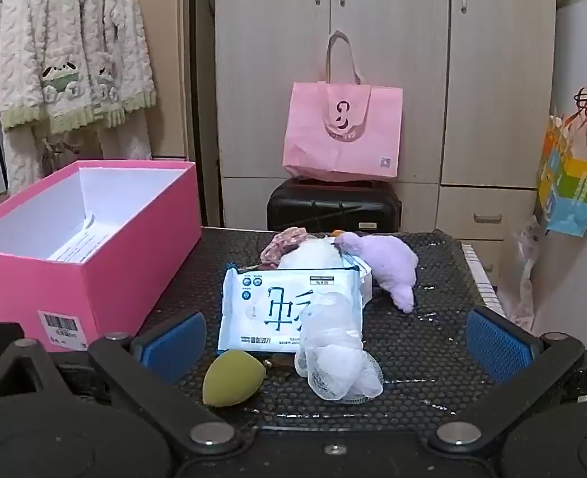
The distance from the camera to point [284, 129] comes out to 123.1 centimeters.
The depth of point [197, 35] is 134.6 centimeters.
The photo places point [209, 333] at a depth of 40.0 centimeters.
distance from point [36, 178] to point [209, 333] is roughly 94.1 centimeters
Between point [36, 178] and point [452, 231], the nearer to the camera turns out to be point [36, 178].
